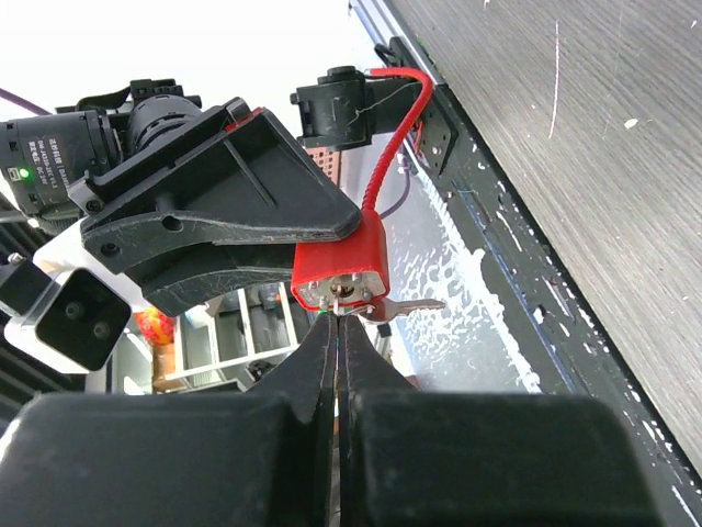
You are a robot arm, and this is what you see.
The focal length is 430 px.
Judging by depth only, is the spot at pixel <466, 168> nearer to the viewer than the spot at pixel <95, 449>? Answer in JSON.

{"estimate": false}

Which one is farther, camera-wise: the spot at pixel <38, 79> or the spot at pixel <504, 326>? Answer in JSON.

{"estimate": "spot at pixel <38, 79>"}

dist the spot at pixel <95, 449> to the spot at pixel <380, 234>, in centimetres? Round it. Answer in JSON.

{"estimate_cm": 13}

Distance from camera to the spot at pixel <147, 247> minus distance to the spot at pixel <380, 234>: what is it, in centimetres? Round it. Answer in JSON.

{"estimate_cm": 3}

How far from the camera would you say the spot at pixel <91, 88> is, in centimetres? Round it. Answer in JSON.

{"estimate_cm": 73}

